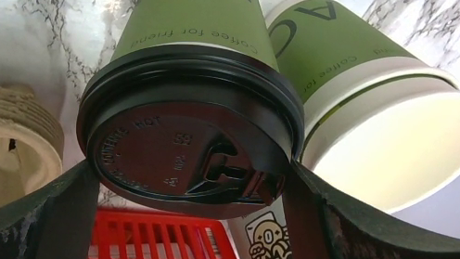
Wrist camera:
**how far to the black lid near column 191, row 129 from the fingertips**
approx. 0.038 metres

